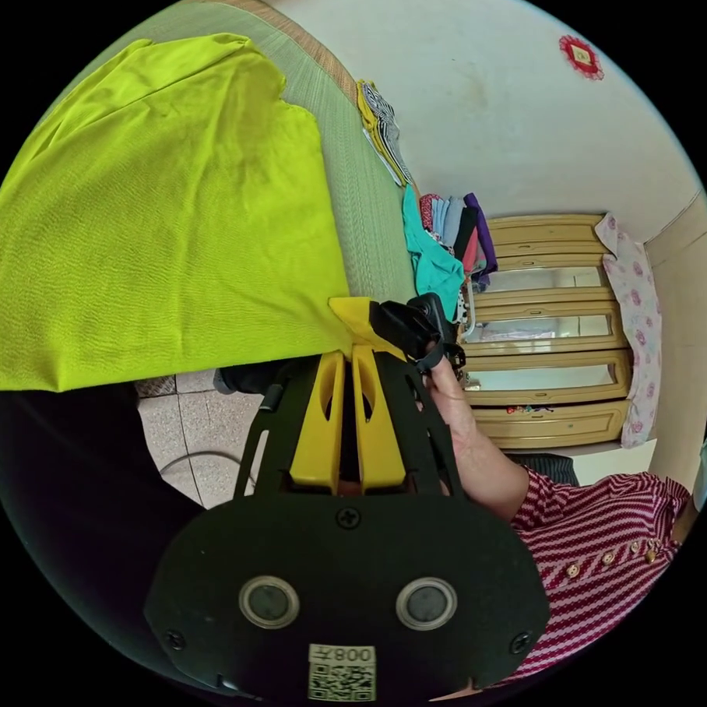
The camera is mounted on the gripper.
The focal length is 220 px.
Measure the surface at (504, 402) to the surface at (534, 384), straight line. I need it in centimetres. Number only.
31.6
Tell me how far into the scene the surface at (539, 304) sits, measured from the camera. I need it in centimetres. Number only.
138.4
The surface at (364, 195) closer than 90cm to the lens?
Yes.
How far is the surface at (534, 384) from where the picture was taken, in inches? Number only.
57.0
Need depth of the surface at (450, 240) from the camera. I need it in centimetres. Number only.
120.8
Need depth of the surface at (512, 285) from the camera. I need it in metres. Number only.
1.521
